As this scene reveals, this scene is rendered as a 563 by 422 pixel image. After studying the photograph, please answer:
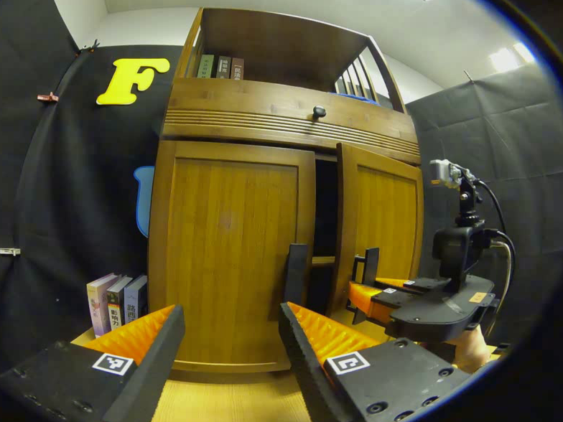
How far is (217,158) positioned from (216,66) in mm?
513

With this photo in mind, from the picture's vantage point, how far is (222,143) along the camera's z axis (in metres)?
0.364

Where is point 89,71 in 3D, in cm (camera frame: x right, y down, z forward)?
(-80.8, -71.7, 56.2)

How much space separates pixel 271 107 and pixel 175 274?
0.381 meters

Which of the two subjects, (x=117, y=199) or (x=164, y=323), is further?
(x=117, y=199)

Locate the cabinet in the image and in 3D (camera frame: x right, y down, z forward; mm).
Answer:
(275, 130), at (-6, -162, 389)

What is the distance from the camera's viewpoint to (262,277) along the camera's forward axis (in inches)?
14.79

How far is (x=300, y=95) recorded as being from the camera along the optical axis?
1.358ft

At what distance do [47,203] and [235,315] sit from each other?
2.619 ft

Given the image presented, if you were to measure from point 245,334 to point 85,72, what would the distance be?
49.58 inches

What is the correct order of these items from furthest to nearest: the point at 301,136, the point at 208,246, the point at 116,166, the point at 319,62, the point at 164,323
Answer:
the point at 319,62
the point at 116,166
the point at 301,136
the point at 208,246
the point at 164,323

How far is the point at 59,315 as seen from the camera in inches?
19.25

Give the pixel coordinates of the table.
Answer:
[217, 416]

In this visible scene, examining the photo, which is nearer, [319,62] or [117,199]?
[117,199]

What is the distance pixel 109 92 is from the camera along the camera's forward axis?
2.041ft

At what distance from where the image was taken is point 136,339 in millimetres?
84

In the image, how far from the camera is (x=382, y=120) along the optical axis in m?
0.460

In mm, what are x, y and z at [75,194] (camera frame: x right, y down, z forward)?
(-716, -58, 569)

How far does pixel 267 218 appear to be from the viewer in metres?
0.382
